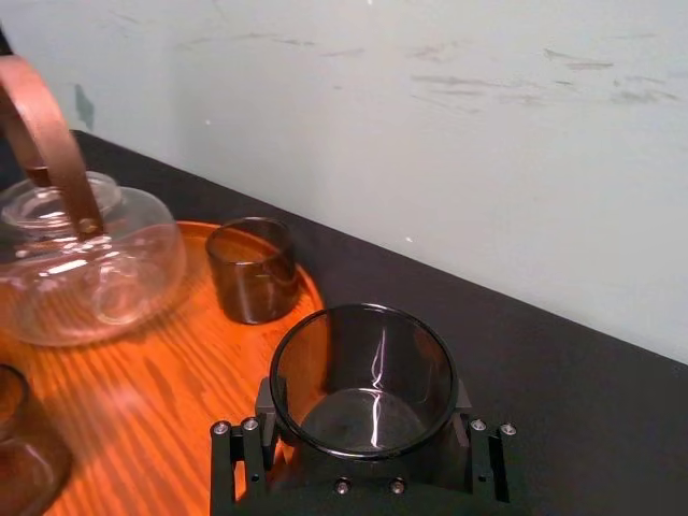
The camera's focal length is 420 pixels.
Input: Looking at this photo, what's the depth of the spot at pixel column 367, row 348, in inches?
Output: 7.7 inches.
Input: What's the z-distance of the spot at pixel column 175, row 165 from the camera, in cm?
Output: 62.3 centimetres.
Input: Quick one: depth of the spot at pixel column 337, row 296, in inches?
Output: 14.4 inches.
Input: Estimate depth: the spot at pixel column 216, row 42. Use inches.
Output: 18.2 inches.
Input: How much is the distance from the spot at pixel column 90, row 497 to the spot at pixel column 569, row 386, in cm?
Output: 29.4 centimetres.
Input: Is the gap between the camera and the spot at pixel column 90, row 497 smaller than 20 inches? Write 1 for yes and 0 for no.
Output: 1
